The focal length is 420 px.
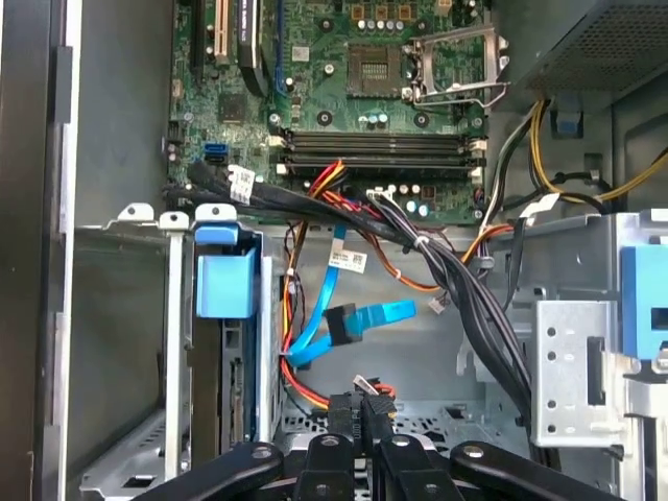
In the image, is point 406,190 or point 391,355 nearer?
point 406,190

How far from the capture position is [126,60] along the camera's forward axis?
0.800 ft

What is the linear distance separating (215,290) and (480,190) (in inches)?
8.60

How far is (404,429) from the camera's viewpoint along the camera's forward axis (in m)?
0.29

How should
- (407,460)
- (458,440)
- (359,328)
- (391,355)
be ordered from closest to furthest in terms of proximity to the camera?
(407,460) < (359,328) < (458,440) < (391,355)

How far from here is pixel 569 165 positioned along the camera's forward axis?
32.8cm

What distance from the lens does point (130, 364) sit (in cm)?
26.2

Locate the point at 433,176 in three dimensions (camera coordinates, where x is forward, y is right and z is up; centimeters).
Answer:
(31.4, 7.8, 5.9)

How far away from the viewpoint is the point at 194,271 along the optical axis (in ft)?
0.59

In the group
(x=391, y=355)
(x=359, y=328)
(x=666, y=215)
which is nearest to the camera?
(x=666, y=215)

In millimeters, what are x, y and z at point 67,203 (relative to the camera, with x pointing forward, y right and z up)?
(165, -106, 21)

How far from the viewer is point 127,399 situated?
25.3cm

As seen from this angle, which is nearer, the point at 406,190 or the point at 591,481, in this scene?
the point at 591,481

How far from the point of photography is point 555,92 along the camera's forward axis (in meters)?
0.29

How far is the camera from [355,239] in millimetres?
299

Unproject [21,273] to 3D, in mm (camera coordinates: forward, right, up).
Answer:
(157, -119, -7)

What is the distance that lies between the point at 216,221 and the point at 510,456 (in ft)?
0.44

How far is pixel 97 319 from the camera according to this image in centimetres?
22.7

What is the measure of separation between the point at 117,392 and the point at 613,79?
374 millimetres

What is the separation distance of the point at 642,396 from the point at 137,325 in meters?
0.28

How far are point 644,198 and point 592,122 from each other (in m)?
0.08

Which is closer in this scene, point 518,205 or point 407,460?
point 407,460

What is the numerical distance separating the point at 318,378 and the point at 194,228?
192 mm
